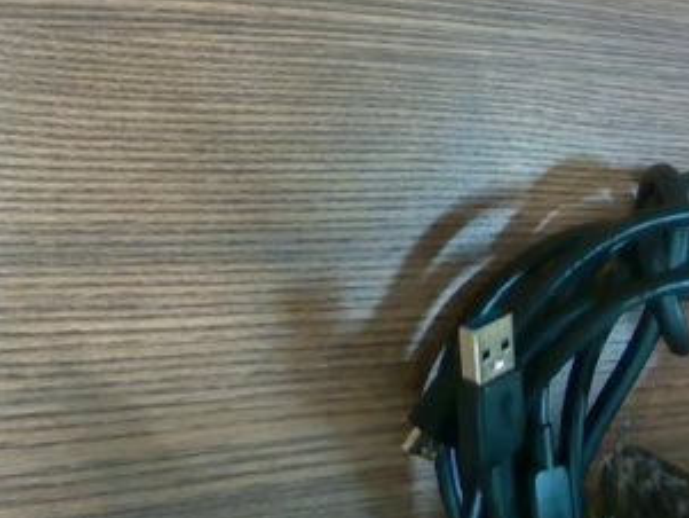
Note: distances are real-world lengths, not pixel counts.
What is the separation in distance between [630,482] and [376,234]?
97 millimetres

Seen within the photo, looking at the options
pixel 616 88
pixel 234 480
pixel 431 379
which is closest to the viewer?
pixel 234 480

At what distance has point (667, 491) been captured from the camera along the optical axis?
8.8 cm

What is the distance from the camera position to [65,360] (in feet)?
0.497

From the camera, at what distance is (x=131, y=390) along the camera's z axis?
158mm

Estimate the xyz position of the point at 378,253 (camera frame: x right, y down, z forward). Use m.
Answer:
(0.008, -0.002, 0.184)

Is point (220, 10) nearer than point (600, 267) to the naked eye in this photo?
Yes

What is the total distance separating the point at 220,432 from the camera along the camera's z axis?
168 mm

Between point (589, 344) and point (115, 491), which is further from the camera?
point (589, 344)

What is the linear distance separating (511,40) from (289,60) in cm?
6.3

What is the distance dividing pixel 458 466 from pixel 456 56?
0.099 metres

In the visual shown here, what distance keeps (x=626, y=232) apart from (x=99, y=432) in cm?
12.8

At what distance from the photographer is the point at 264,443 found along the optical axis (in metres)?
0.173

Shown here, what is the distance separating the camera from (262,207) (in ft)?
0.555

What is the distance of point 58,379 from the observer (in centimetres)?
15.1

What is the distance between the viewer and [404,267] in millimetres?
187

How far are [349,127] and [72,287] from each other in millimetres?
74

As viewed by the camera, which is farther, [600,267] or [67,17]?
[600,267]

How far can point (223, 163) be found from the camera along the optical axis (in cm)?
16.4

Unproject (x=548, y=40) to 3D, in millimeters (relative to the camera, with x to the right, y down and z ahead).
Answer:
(54, -59, 203)

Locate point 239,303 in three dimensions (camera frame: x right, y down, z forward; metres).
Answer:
(-0.024, 0.010, 0.168)

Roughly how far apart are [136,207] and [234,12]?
4.9cm

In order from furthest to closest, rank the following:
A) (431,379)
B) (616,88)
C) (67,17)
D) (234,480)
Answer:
(616,88), (431,379), (234,480), (67,17)
